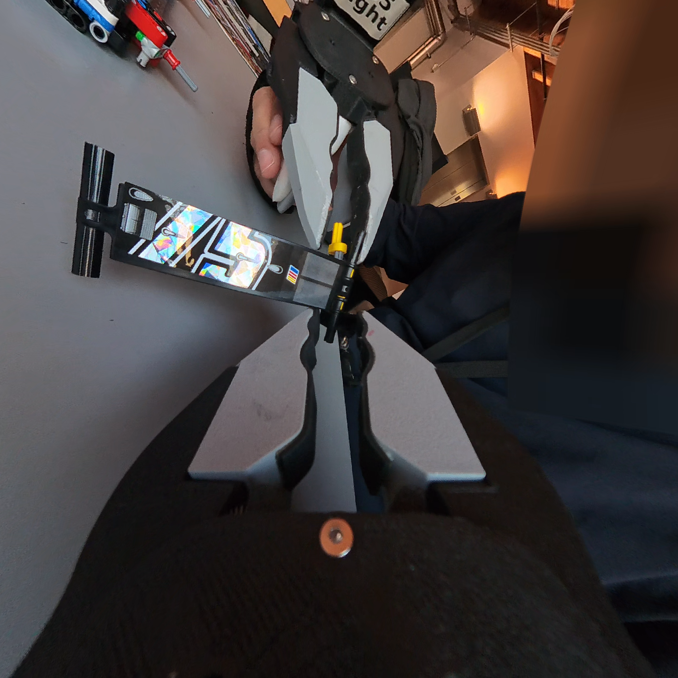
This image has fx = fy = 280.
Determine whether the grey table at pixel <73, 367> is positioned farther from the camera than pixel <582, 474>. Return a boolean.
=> false
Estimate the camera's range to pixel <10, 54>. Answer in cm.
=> 11.7 centimetres from the camera.
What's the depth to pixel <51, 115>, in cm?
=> 12.1 centimetres.
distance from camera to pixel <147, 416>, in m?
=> It's about 0.104 metres away.
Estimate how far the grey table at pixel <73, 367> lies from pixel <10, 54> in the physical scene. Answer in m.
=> 0.137 metres
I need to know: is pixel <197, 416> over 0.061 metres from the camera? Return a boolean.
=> true
